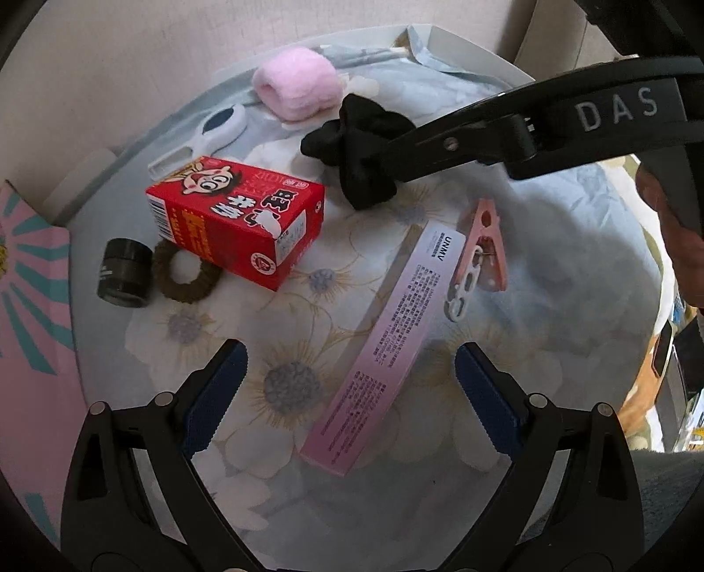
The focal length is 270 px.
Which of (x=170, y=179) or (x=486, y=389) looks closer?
(x=486, y=389)

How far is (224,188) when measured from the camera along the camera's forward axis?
4.48 inches

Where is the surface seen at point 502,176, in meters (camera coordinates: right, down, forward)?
(0.115, -0.082, 0.171)

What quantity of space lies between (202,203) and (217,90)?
7.44 inches

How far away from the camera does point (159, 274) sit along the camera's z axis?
0.132 meters

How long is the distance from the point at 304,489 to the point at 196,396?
0.072 m

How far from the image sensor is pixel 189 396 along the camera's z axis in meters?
0.070

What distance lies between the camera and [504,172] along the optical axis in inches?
6.79

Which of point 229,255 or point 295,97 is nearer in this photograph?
point 229,255

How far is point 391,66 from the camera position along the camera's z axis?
0.759ft

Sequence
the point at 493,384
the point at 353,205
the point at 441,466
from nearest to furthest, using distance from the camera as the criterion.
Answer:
the point at 493,384 → the point at 441,466 → the point at 353,205

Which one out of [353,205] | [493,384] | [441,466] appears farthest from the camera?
[353,205]

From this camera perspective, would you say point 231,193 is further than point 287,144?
No

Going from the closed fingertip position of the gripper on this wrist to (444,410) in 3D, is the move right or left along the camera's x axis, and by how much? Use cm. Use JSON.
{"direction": "right", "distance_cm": 4.5}

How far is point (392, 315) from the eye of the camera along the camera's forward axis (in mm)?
130

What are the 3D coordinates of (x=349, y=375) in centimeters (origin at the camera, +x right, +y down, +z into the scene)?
(0.0, 4.2, 11.9)

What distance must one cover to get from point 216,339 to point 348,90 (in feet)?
0.773

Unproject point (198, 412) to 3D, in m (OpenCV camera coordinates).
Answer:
(-0.047, 0.040, 0.067)

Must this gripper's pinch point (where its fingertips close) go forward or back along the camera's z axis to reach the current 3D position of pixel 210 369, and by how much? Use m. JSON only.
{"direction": "back", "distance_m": 0.047}

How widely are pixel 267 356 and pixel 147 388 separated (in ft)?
0.258

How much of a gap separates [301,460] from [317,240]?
11.3 cm

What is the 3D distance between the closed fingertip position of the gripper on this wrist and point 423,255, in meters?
0.065

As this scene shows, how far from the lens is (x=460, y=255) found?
142 millimetres

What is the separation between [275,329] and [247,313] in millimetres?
17

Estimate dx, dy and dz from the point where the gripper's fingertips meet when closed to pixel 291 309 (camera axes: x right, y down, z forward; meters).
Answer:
(-0.029, -0.022, 0.001)

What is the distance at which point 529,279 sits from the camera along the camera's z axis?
0.139 metres

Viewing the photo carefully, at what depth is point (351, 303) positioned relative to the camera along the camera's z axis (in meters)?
0.134
